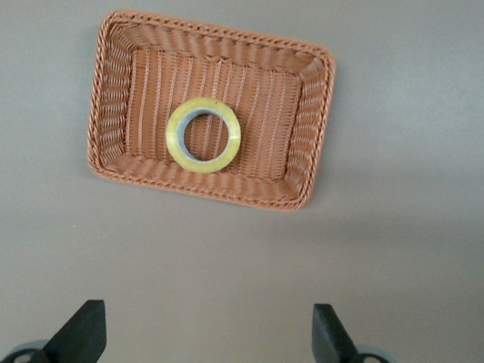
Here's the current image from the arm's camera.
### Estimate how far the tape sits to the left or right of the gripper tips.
left 1.7 inches

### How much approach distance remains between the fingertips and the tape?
14.7 inches

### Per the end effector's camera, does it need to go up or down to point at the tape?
up

